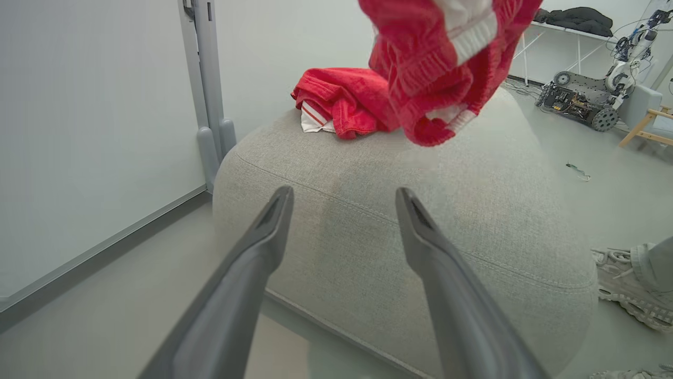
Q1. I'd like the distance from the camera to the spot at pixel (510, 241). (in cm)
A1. Around 28.0 cm

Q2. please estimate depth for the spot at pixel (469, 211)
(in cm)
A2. Around 30.3 cm

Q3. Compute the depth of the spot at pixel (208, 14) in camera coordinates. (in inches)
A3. Around 20.5 in

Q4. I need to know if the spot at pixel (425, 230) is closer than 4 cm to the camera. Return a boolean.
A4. False

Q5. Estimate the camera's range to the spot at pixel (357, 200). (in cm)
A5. Around 31.8 cm

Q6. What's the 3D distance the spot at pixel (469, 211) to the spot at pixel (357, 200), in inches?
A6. Around 5.2 in

